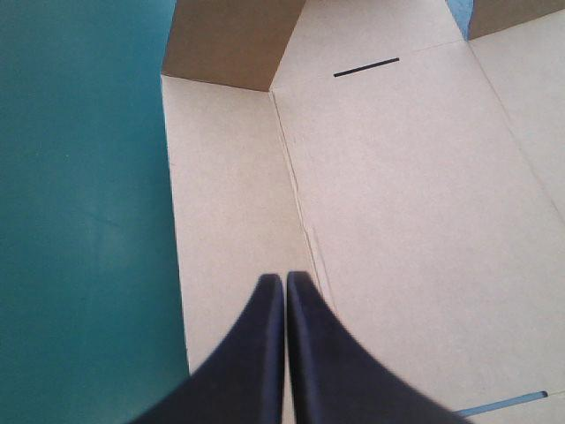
how far away is the teal-green cover at (x=80, y=222) from the camera in this shot
a: 373 mm
b: 204 mm
a: 373 mm

the depth at the surface at (x=478, y=81)?
a: 379 mm
b: 685 mm
c: 210 mm
a: 379 mm

I'd like the distance from the camera to the surface at (x=371, y=126).
a: 375 mm
b: 240 mm
a: 375 mm

Tell me the distance between the camera and the surface at (x=40, y=305).
a: 345 mm
b: 1593 mm
c: 161 mm
d: 741 mm
a: 345 mm

Where along the depth axis is the surface at (x=280, y=191), counting from the camera?
a: 352 mm
b: 165 mm
a: 352 mm

